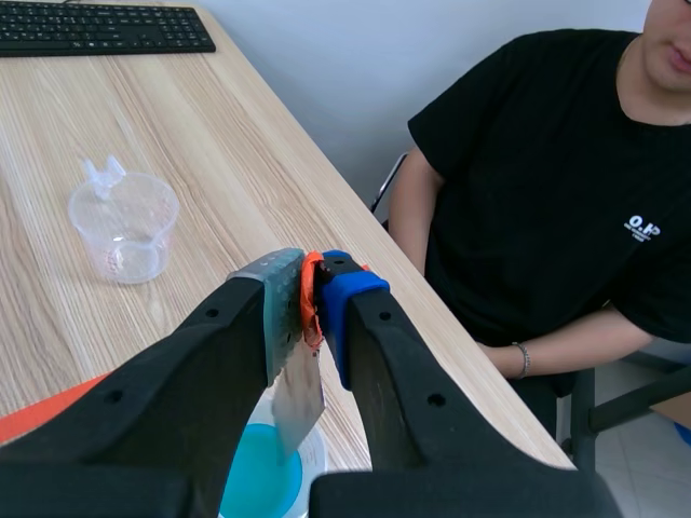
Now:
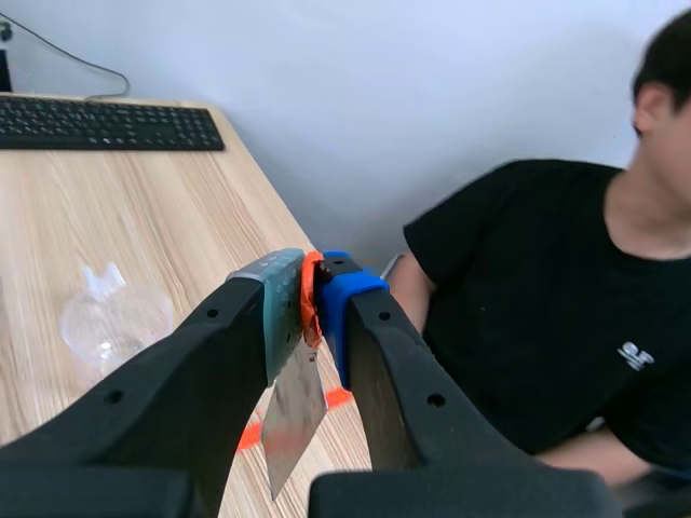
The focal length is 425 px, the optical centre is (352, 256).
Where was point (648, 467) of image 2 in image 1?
[650, 339]
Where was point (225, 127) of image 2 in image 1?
[213, 27]
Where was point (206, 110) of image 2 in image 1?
[192, 9]
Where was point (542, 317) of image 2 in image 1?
[548, 199]
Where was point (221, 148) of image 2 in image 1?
[212, 49]
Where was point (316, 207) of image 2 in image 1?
[317, 112]
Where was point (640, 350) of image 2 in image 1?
[647, 222]
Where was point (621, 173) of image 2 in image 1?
[636, 36]
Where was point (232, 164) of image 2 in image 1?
[225, 65]
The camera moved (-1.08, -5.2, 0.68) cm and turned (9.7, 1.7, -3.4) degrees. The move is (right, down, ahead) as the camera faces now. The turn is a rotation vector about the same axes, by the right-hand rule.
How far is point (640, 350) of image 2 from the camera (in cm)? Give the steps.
In image 1: (647, 222)
Lens distortion: small
Corrected for the turn = (647, 222) rotated by (-9.7, -1.7, 3.4) degrees = (629, 311)
Disparity in y = 311 - 350 = -39 px
Pixels from centre = 311 - 256 = 55 px
Depth = (focal length * move down - pixels from centre * move ahead) / disparity = (425 * (-5.2) - 55 * 0.68) / (-39) = (-2210 - 37.4) / (-39) = -2247.4 / (-39) = 57.6 cm
